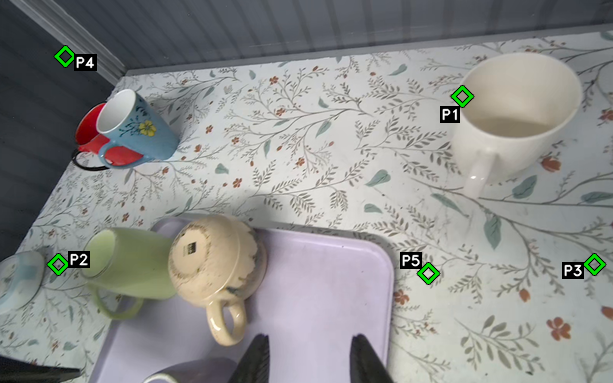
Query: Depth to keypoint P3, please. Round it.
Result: Approx. 22 cm.
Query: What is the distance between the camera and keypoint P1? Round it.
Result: Approx. 23 cm.
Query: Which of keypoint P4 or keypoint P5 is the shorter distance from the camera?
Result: Keypoint P5.
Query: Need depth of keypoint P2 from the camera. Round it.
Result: Approx. 49 cm.
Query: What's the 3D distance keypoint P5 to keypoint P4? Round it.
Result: Approx. 92 cm.
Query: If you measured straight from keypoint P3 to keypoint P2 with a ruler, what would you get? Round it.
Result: Approx. 77 cm.
